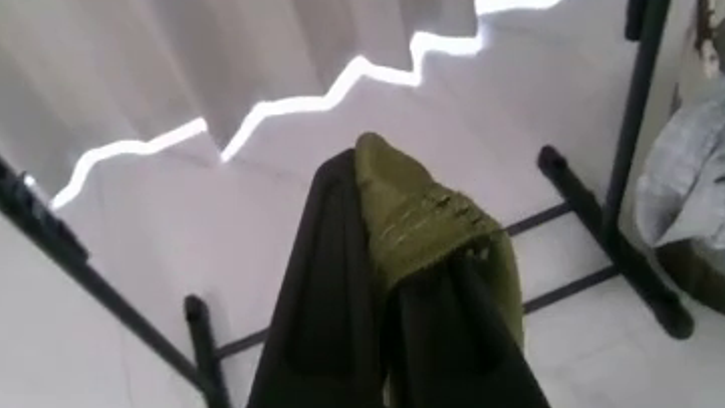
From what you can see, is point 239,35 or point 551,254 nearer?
point 551,254

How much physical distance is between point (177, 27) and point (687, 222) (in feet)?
3.149

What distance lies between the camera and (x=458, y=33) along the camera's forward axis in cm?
148.9

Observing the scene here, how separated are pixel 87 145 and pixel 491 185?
2.891 feet

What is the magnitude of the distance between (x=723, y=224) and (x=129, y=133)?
115.8 centimetres

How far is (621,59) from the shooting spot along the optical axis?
139.5 cm

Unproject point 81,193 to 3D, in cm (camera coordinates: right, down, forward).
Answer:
(-64.4, -2.2, 143.1)

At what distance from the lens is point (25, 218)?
0.650 meters

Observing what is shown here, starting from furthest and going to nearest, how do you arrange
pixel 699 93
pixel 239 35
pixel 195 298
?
pixel 239 35
pixel 195 298
pixel 699 93

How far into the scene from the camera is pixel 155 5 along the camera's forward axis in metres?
1.184

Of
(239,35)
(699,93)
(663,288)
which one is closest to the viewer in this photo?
(699,93)

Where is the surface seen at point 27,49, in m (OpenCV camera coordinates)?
(-0.646, -0.298, 1.184)

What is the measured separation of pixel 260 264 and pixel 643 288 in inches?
26.44

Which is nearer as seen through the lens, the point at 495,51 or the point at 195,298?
the point at 195,298

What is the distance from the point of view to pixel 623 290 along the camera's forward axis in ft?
3.602

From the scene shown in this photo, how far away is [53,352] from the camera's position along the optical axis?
1.206 meters

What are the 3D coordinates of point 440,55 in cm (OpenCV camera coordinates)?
(18.0, -34.4, 150.6)

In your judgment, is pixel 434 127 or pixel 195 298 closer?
pixel 195 298

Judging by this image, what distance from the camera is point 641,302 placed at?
1.080m

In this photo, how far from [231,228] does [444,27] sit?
2.171 ft

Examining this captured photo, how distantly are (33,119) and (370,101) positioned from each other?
28.59 inches

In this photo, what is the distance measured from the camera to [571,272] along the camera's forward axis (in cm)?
113.1

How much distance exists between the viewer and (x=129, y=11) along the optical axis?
1.206 metres
